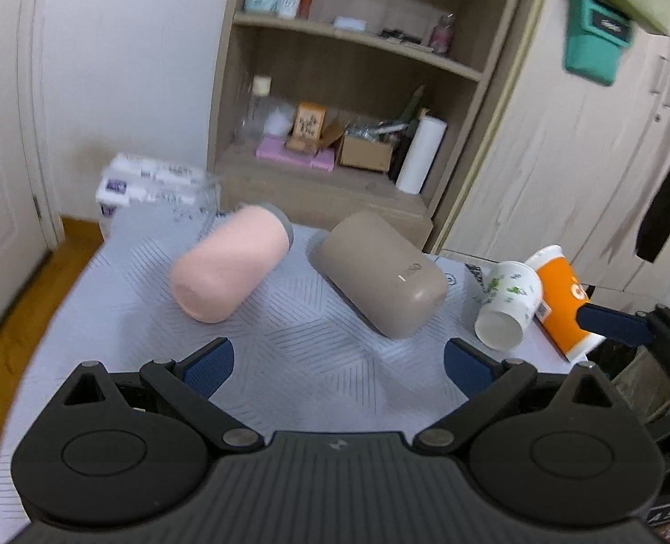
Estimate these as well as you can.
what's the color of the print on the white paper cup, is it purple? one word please green
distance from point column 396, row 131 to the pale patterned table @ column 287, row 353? Approximately 66.3 cm.
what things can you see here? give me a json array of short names ["pink tumbler", "taupe tumbler", "white paper cup with green print", "orange and white cup", "patterned table cover", "wooden shelf unit", "small cardboard box", "white roll", "clear bottle", "teal container", "black gripper"]
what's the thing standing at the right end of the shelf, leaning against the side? it's a white roll, like a roll of paper or plastic bags.
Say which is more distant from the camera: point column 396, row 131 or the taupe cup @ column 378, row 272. Point column 396, row 131.
